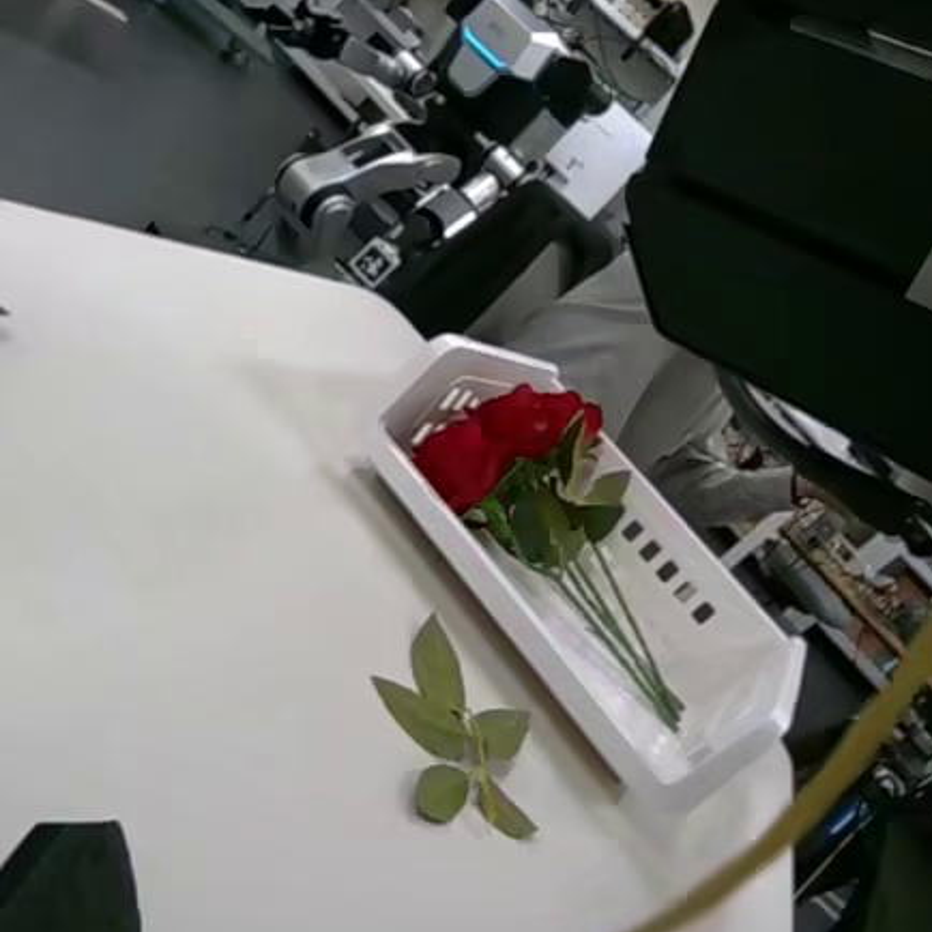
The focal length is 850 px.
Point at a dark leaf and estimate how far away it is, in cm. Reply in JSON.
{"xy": [439, 793], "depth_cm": 43.1}
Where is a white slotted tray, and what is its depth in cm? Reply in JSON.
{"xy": [696, 645], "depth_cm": 77.4}
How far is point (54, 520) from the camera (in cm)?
37.9
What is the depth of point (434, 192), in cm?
209.8
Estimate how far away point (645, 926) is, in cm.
47.6
